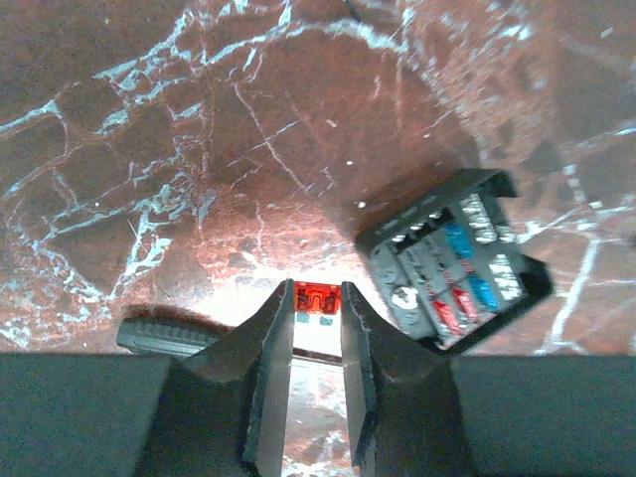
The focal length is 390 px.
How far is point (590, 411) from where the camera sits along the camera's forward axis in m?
0.037

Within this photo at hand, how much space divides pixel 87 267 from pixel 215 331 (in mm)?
75

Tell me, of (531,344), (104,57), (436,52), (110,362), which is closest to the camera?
(110,362)

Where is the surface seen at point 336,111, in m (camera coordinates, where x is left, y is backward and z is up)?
(-0.009, -0.211, 0.070)

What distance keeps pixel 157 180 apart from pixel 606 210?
0.929 ft

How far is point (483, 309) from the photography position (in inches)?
8.73

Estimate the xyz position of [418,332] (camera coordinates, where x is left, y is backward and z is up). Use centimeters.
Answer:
(-5.9, -23.2, -5.5)

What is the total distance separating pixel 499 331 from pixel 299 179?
0.468 ft

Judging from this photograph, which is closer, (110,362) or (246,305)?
(110,362)

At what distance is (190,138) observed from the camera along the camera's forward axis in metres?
0.199

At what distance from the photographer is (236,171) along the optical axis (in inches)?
8.14

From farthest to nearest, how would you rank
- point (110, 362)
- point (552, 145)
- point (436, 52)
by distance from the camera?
point (552, 145) → point (436, 52) → point (110, 362)

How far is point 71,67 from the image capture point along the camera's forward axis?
182 millimetres

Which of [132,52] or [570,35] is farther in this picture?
[570,35]

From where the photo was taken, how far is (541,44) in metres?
0.227

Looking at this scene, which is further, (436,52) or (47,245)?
(436,52)

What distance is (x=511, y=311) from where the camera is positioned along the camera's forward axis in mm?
227

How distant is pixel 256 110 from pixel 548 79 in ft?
0.577

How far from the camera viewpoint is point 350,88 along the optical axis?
21.0 cm

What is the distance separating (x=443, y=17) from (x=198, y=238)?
7.14 inches

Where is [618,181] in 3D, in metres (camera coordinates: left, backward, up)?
(-0.200, -0.256, 0.039)

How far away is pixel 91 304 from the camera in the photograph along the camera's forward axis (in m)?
0.205

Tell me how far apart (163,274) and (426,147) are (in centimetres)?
16.4
